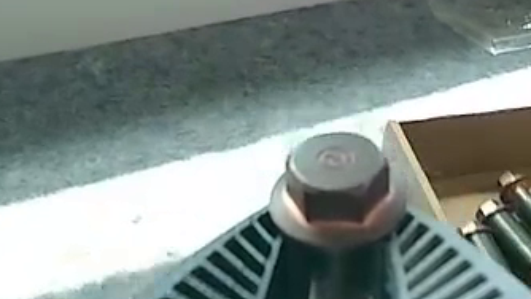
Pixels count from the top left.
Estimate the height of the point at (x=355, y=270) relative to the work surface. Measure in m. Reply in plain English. It's 0.195 m up.
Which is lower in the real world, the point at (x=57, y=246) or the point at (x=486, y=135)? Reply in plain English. It's the point at (x=57, y=246).
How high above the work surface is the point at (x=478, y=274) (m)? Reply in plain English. Its height is 0.201 m.
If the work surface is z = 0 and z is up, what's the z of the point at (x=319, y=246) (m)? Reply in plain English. It's 0.197 m up.
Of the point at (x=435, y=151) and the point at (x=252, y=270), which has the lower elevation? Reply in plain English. The point at (x=435, y=151) is lower.
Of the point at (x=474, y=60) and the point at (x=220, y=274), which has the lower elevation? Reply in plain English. It's the point at (x=474, y=60).
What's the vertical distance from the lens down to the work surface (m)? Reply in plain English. The camera is at 0.281 m.
